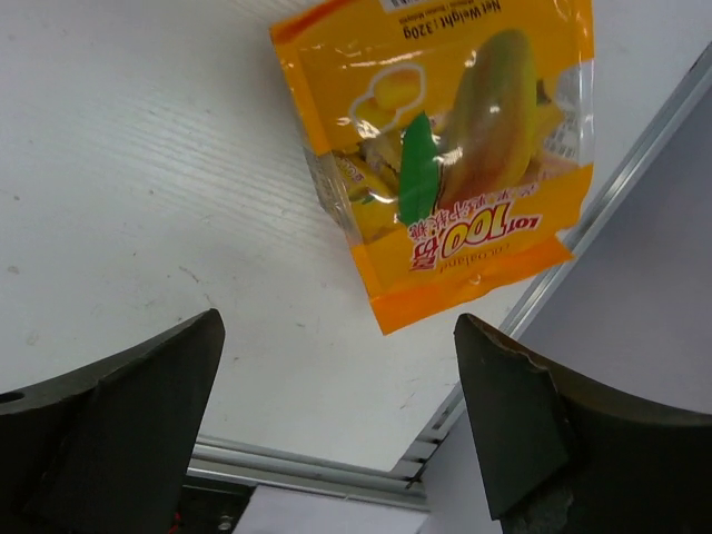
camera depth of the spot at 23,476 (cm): 6.2
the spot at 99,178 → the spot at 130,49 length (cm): 7.2
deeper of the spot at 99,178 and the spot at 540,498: spot at 99,178
